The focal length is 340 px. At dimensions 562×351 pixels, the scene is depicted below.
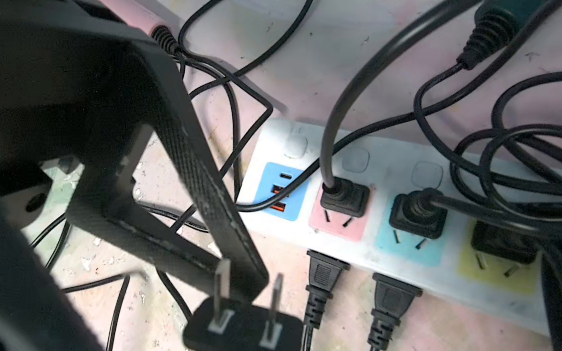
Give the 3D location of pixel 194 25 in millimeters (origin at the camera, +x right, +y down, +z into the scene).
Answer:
(-94, -146, 353)

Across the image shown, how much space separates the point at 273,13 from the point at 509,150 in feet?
0.723

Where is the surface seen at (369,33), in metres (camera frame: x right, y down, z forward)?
(0.068, -0.107, 0.296)

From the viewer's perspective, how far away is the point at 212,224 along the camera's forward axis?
0.111 meters

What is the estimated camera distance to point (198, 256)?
0.121m

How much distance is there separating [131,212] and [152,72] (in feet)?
0.162

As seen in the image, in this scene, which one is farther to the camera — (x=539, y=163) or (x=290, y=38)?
(x=290, y=38)

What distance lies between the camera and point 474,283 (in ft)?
0.637

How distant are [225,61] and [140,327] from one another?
239 millimetres

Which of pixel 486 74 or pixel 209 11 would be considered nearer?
pixel 486 74

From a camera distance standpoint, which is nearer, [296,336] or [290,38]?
[296,336]

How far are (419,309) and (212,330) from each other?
0.597ft

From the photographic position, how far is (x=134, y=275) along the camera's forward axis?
0.915ft

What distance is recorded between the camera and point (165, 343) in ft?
0.827

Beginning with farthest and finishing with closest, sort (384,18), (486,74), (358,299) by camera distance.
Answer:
(384,18)
(486,74)
(358,299)

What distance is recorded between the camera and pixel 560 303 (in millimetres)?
162

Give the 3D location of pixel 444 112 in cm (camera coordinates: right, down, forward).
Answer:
(11.1, -4.0, 25.9)

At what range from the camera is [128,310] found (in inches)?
10.59

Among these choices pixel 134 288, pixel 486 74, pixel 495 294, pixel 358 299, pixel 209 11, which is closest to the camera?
pixel 495 294

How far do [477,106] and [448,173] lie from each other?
0.218ft

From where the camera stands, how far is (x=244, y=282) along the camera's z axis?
0.396ft

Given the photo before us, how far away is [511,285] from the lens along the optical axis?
191 millimetres

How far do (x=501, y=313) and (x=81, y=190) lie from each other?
207 mm
